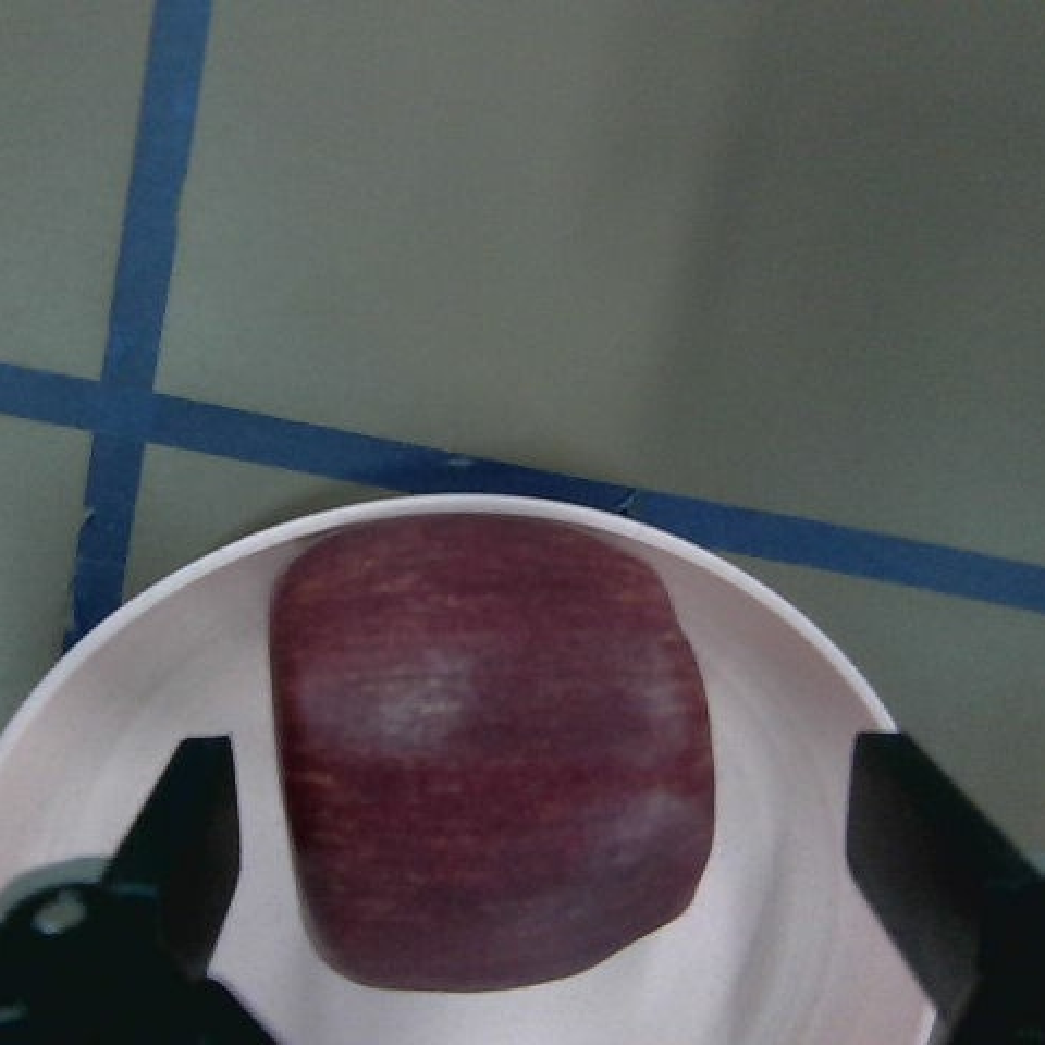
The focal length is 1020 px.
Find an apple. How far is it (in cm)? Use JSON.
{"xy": [495, 719], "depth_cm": 13.4}
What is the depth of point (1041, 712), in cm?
22.5
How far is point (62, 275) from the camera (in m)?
0.189
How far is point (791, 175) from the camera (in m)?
0.194
